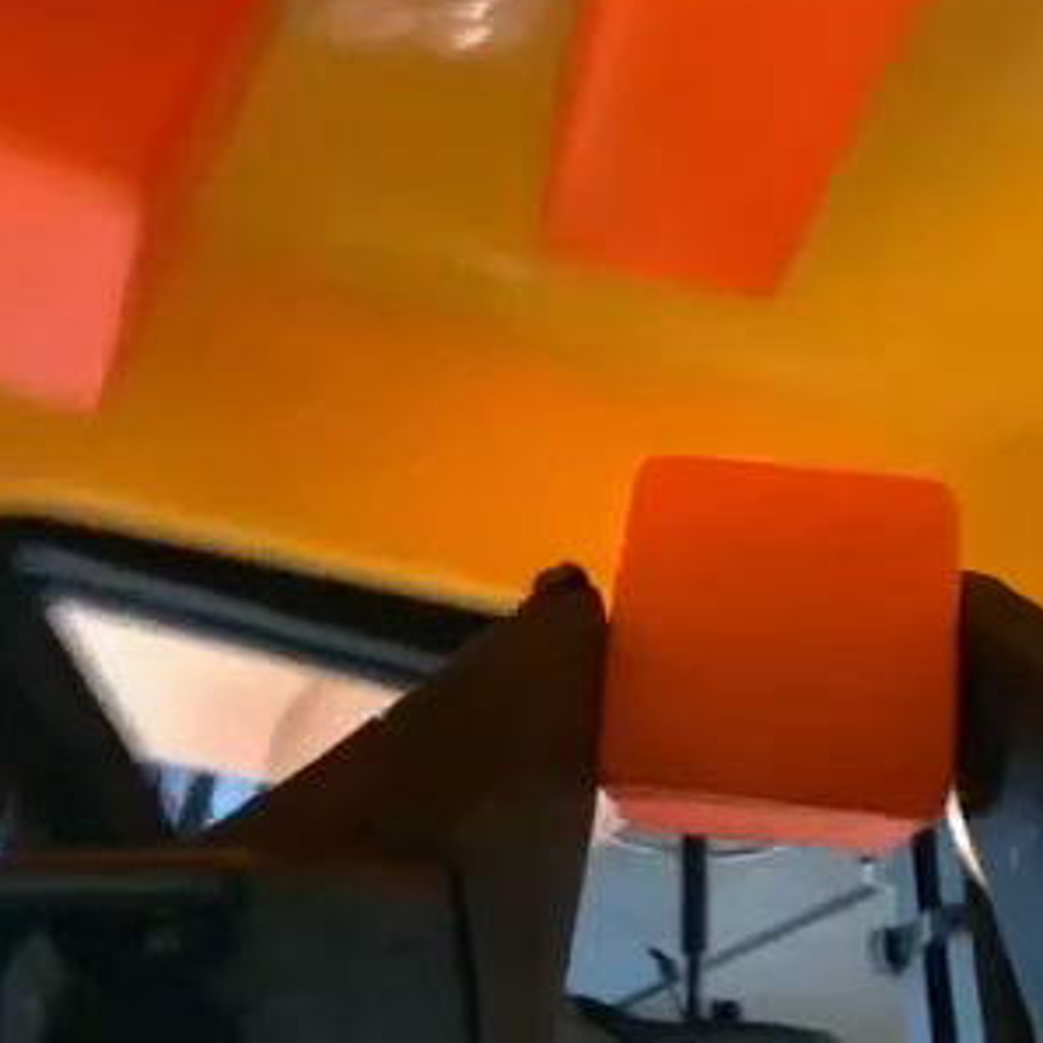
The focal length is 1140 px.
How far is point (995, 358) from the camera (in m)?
0.227
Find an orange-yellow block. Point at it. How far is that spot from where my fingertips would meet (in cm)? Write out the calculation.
Where the fingertips would meet: at (776, 621), depth ≈ 11.0 cm
Orange-yellow block: at (782, 645), depth ≈ 9.2 cm
Ahead = object depth − fingertip depth = 9.2 − 11.0 = -1.8 cm
Right of the fingertips ≈ -0.1 cm
Down from the fingertips ≈ -0.1 cm
Straight-line distance = √(ahead² + right² + down²) = √((-1.8)² + (-0.1)² + (-0.1)²) = 1.8 cm
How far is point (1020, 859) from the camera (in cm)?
8.4
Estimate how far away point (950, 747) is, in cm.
9.0
